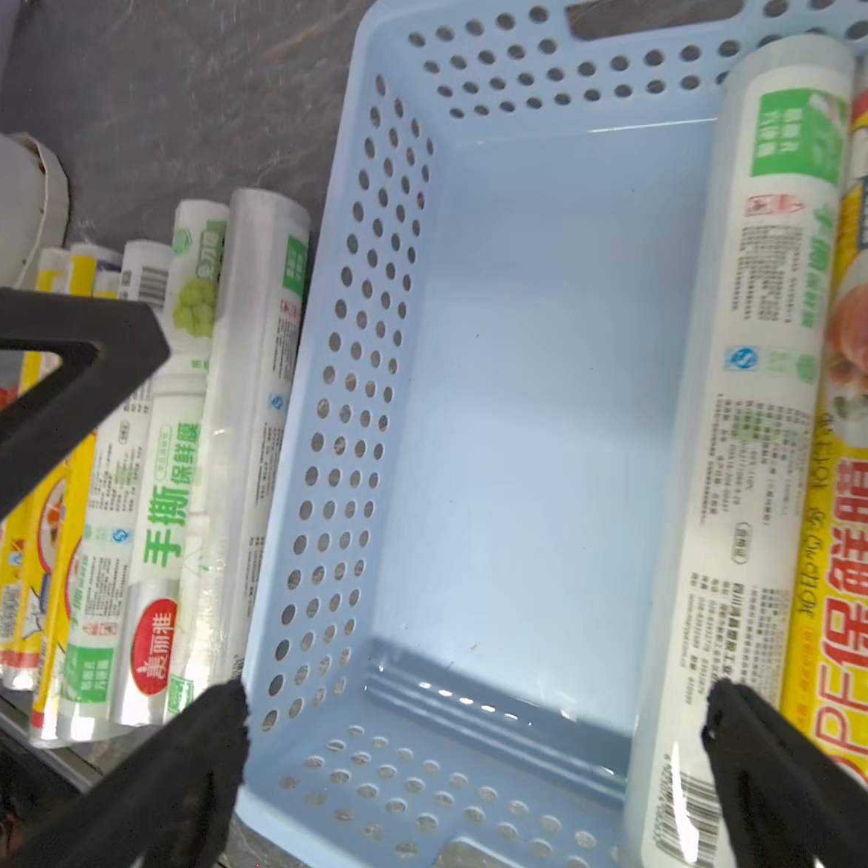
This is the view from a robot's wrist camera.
the light blue basket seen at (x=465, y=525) camera distance ... 26.7 cm
sideways move to the light blue basket ... left: 0.4 cm
